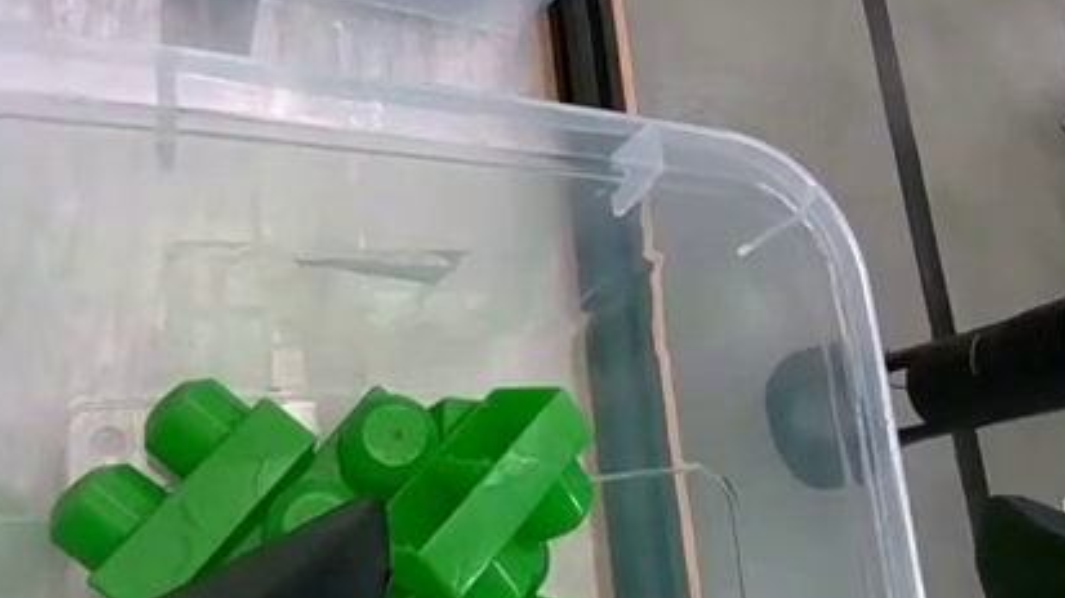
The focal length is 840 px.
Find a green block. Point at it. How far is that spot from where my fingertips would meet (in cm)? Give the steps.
Where the fingertips would meet: at (671, 550), depth ≈ 10.9 cm
Green block: at (145, 534), depth ≈ 21.0 cm
Ahead = object depth - fingertip depth = 21.0 - 10.9 = 10.1 cm
Right of the fingertips ≈ -12.2 cm
Down from the fingertips ≈ 1.4 cm
Straight-line distance = sqrt(ahead^2 + right^2 + down^2) = sqrt(10.1^2 + (-12.2)^2 + 1.4^2) = 15.9 cm
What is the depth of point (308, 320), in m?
0.279
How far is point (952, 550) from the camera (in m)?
1.563
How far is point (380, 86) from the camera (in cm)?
13.9
